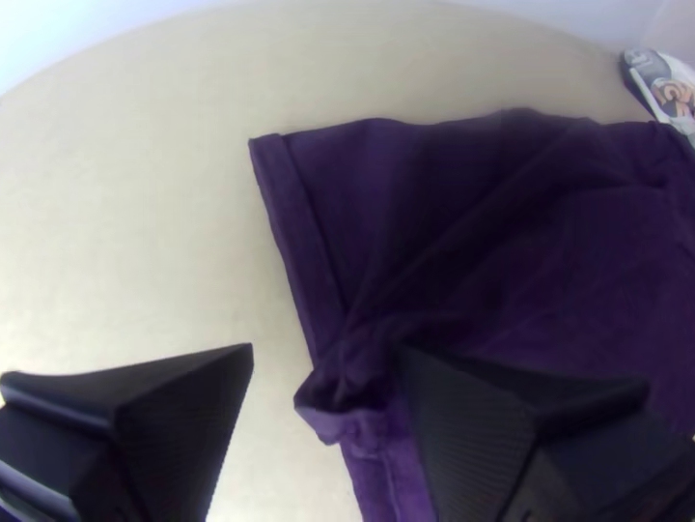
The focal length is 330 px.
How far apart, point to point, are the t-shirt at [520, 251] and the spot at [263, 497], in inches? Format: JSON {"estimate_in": 6.7}
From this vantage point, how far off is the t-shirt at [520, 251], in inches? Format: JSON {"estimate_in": 6.2}
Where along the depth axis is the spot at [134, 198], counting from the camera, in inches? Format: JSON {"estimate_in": 6.4}
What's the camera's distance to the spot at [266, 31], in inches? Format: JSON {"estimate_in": 9.7}
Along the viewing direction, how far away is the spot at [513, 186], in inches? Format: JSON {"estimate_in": 6.6}
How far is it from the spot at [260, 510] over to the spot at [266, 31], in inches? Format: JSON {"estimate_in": 13.7}
